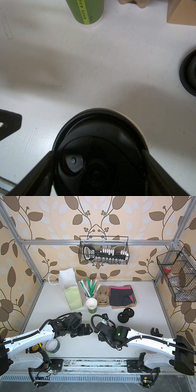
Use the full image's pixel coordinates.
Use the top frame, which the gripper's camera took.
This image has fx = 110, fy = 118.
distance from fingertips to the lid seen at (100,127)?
approx 2.7 cm

